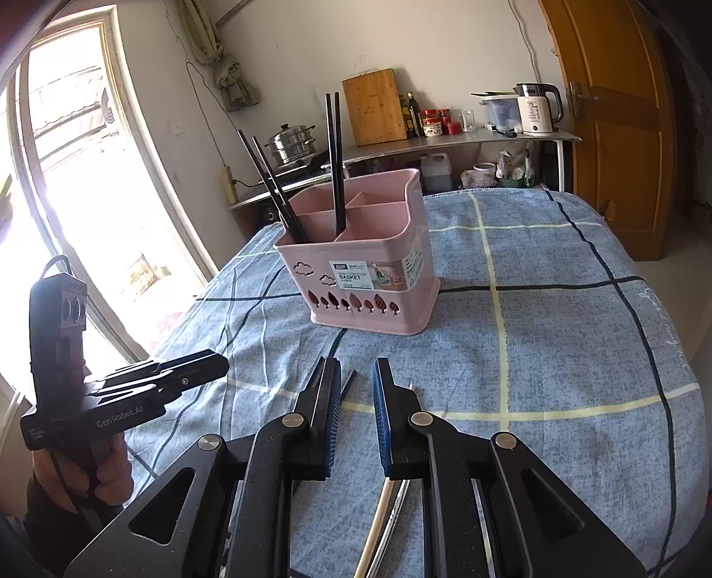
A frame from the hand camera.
distance point (178,257) and point (477,114)
Answer in cm. Roughly 188.4 cm
I'd like to know the distance between point (438,511) and point (190,278). Answer in cm. Roughly 180.2 cm
In terms of distance from the camera, does point (438,511) exceed point (477,114)? (Y/N) N
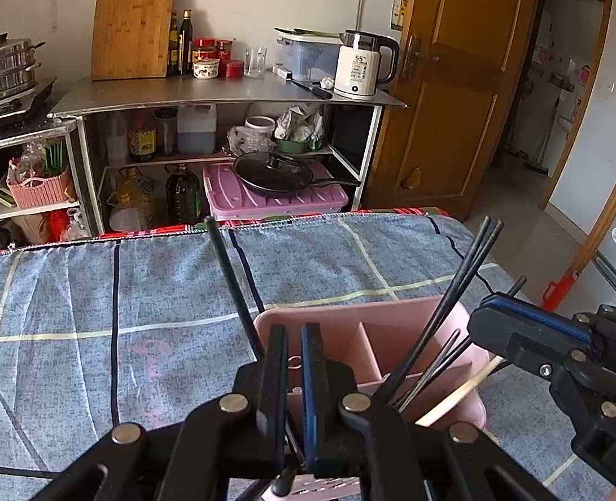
distance point (334,399) and point (248,242)
Answer in cm. Roughly 39.2 cm
I'd like to know the distance between point (284,46) and point (543,165). Answer in cm. Roughly 349.8 cm
In terms of distance from the camera, does point (334,399) exceed point (284,46)? (Y/N) N
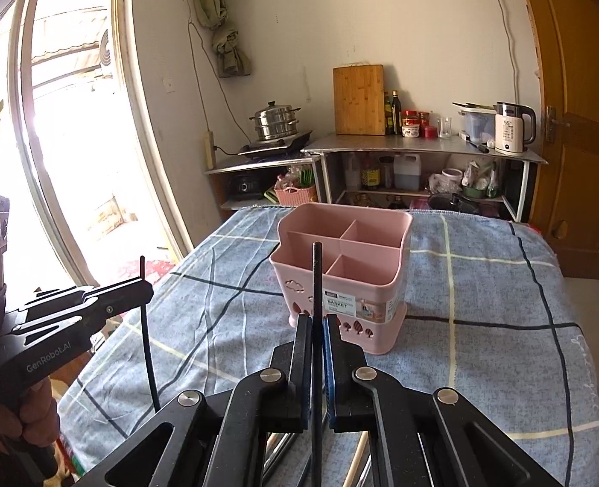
distance point (474,92) and point (124,369)
Answer in cm. Roughly 180.9 cm
I'd like to know the distance between point (224,431) and point (356,128). Answer in cm. Roughly 160.2 cm
